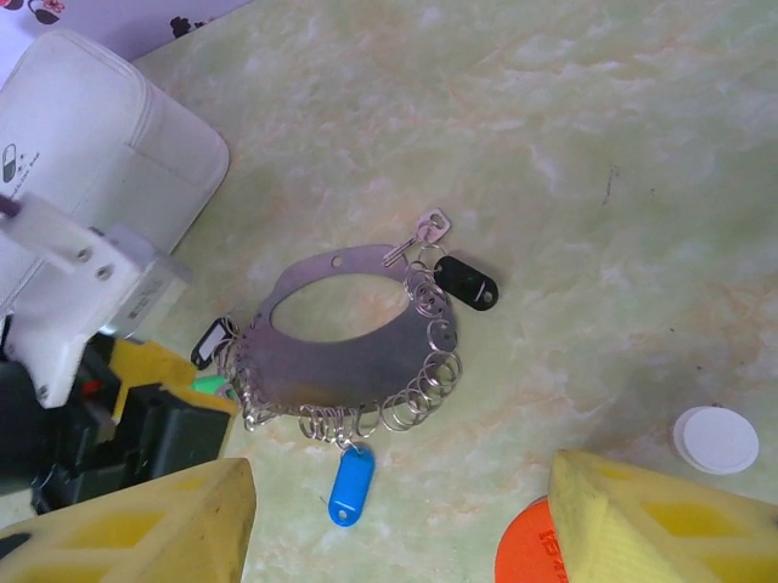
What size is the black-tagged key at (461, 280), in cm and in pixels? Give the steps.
Real span ≈ 4.6 cm
Edge pixels: (435, 265), (496, 301)
Span in the image = √((496 − 435)² + (301 − 265)²) = 71 px
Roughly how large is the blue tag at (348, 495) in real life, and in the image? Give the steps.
Real span ≈ 4.9 cm
Edge pixels: (341, 524), (362, 445)
Span in the image = √((362 − 341)² + (524 − 445)²) = 82 px
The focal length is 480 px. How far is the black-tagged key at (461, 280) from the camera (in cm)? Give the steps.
Distance from the camera = focal length × real span / span in the image = 480 × 4.6 / 71 = 31.1 cm
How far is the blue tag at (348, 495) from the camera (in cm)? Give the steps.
Distance from the camera = focal length × real span / span in the image = 480 × 4.9 / 82 = 28.7 cm
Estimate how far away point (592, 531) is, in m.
0.075
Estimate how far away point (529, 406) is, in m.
0.268
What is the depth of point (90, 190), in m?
0.354
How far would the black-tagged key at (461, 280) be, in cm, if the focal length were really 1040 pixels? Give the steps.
Distance from the camera = focal length × real span / span in the image = 1040 × 4.6 / 71 = 67.4 cm
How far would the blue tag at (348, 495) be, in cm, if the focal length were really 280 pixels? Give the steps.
Distance from the camera = focal length × real span / span in the image = 280 × 4.9 / 82 = 16.7 cm
